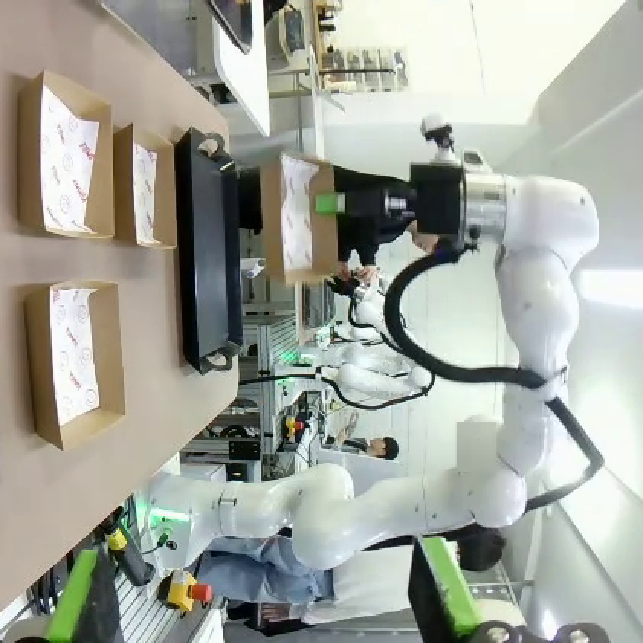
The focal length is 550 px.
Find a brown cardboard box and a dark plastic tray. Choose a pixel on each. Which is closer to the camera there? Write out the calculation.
Brown cardboard box: pixel (84, 106), depth ≈ 49.7 cm
Dark plastic tray: pixel (193, 182), depth ≈ 85.5 cm
Compare the depths: 49.7 < 85.5
Closer to the camera: brown cardboard box
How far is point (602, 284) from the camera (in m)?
3.093
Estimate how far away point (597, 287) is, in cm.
315.2
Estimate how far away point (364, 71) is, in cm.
405.2
